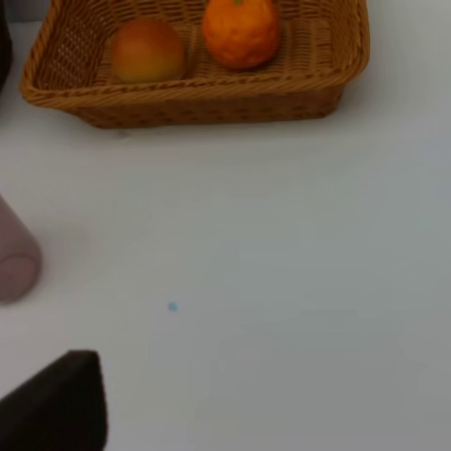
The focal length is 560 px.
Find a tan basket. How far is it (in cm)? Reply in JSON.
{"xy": [324, 49], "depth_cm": 55.4}
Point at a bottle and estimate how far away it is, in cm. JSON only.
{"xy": [20, 256], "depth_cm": 41.9}
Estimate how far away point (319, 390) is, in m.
0.377
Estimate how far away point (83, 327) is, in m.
0.419
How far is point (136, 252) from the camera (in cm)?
45.4
